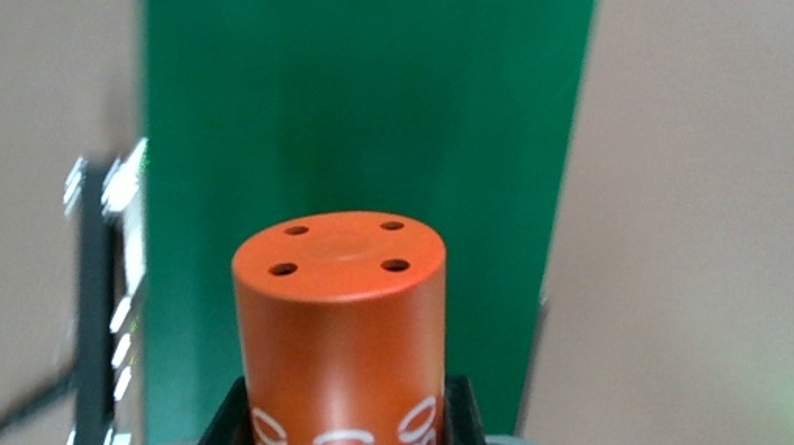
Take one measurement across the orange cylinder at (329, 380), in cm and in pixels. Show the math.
True size ≈ 4.1 cm
Edge pixels: (247, 380), (443, 380)
Apparent size = 443 - 247 = 196 px
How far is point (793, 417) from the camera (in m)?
0.408
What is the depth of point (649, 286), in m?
0.343
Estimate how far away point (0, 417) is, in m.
0.275
